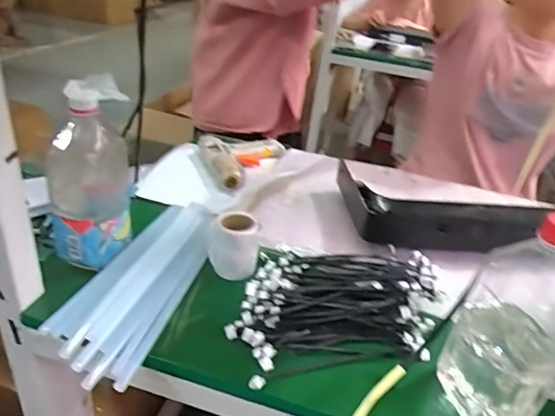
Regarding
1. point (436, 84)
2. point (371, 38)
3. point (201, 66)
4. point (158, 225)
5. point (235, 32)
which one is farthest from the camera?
point (371, 38)

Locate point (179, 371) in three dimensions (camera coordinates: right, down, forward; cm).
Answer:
(-10.7, 17.8, 49.6)

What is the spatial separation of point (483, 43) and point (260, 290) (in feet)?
2.249

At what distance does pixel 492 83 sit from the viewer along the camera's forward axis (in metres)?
0.894

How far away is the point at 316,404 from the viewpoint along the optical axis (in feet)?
1.536

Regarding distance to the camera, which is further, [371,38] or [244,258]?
[371,38]

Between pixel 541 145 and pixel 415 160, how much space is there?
9.87 inches

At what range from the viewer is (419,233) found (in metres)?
0.674

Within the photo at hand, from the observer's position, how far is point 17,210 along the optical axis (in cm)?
47.9

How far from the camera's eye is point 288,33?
106.5 centimetres

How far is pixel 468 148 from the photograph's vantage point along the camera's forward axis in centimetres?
95.0

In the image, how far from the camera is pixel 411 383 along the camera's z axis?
48.8 cm

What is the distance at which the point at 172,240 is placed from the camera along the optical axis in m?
0.637

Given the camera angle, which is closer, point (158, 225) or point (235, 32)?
point (158, 225)

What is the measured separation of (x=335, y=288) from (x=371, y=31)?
201.8 cm

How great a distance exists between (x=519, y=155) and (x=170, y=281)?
0.765 m

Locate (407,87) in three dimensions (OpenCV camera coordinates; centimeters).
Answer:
(67.0, -62.2, 237.3)

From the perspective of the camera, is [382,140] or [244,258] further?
[382,140]

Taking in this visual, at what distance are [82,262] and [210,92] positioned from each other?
78.8 centimetres

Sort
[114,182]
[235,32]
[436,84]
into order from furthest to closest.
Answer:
[235,32], [436,84], [114,182]

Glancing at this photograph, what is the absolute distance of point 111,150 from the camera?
57.6cm

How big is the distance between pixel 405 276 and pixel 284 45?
69.9 cm

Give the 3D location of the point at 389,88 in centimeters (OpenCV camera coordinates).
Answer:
(58.3, -62.1, 239.9)
